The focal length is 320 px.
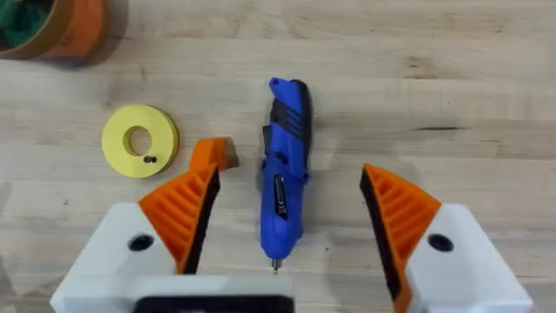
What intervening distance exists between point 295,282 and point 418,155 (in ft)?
0.701

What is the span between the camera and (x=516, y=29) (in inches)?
14.49

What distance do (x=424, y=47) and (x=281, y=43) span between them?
0.555 ft

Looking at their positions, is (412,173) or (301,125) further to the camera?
(412,173)

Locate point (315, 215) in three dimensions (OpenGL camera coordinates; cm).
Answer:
(4.2, -7.7, -38.7)

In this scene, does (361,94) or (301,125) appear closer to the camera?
(301,125)

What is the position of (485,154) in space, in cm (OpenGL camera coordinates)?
(24.0, -0.3, -37.4)

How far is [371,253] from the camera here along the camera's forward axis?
385mm

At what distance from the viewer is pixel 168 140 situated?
37.7 centimetres

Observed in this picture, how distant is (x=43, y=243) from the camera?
0.407 m

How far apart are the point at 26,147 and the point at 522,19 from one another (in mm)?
621

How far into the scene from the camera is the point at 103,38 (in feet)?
1.277

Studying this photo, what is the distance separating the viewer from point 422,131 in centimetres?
37.7

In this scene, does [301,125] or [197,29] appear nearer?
[301,125]

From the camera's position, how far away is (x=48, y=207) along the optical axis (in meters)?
0.405

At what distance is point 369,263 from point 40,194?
1.385ft

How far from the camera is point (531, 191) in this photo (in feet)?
1.223

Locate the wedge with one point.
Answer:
[213,154]
